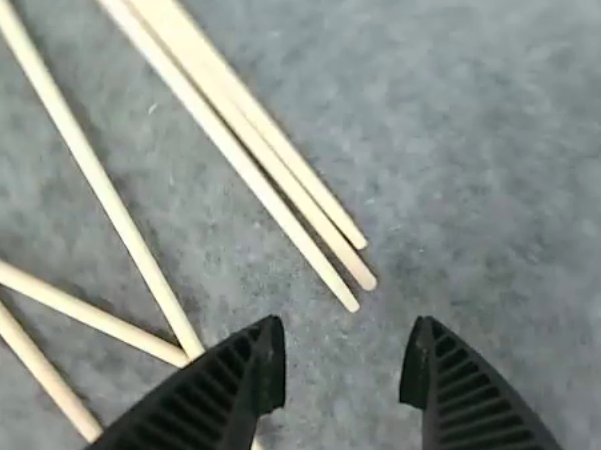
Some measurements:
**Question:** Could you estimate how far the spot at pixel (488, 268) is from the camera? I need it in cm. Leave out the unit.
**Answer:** 22.1

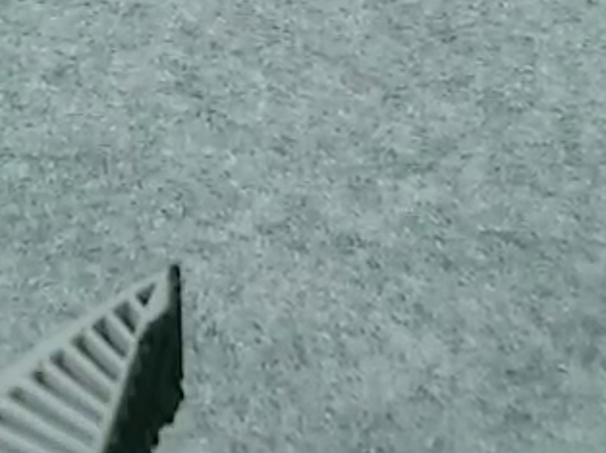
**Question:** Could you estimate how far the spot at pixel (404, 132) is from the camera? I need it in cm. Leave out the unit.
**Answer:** 26.2

